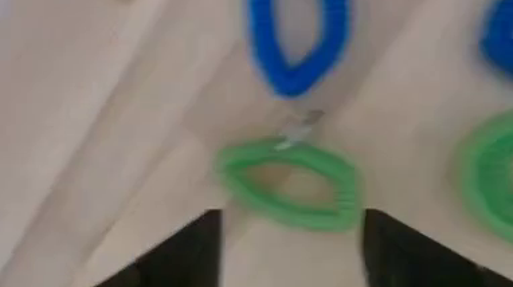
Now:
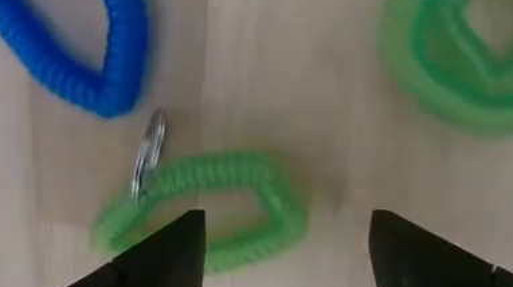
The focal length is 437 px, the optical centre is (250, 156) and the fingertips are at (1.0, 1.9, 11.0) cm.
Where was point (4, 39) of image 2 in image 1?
[243, 8]
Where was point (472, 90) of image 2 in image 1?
[493, 204]
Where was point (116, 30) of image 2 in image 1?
[320, 50]
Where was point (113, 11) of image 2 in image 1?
[326, 39]
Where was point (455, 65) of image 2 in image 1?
[490, 188]
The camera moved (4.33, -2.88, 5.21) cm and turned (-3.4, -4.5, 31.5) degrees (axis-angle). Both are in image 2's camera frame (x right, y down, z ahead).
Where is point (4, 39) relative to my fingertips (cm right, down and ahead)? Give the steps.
In image 1: (243, 8)
Lens distortion: small
Without the rotation = (243, 8) rotated by (3.4, 4.5, -31.5) degrees = (191, -3)
Disparity in x = 191 − 4 = 187 px
Pixels from centre = 191 − 250 = -59 px
Depth = (focal length × move right − pixels from centre × move ahead) / disparity = (437 × 4.33 − (-59) × 5.21) / 187 = (1892.21 − (-307.39)) / 187 = 2199.6 / 187 = 11.8 cm
Right of the camera = (x − centre x) × depth / focal length = (4 − 250) × 11.8 / 437 = -6.6 cm
Down from the camera = (y − centre y) × depth / focal length = (39 − 156) × 11.8 / 437 = -3.2 cm
From the fingertips = (right, down, depth) − fingertips = (-6.6, -3.2, 11.8) − (1.0, 1.9, 11.0) = (-7.6, -5.1, 0.8) cm
Between the fingers? no
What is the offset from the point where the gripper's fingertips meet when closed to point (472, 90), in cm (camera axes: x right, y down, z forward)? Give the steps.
In image 1: (493, 204)
Lens distortion: small
Without the rotation = (493, 204) rotated by (3.4, 4.5, -31.5) degrees = (521, 30)
Disparity in y = 30 − 90 = -60 px
Pixels from centre = 30 − 156 = -126 px
Depth = (focal length × move down − pixels from centre × move ahead) / disparity = (437 × (-2.88) − (-126) × 5.21) / (-60) = (-1258.56 − (-656.46)) / (-60) = -602.1 / (-60) = 10.0 cm
Right of the camera = (x − centre x) × depth / focal length = (472 − 250) × 10.0 / 437 = 5.1 cm
Down from the camera = (y − centre y) × depth / focal length = (90 − 156) × 10.0 / 437 = -1.5 cm
From the fingertips = (right, down, depth) − fingertips = (5.1, -1.5, 10.0) − (1.0, 1.9, 11.0) = (4.1, -3.4, -1.0) cm
Between the fingers? no
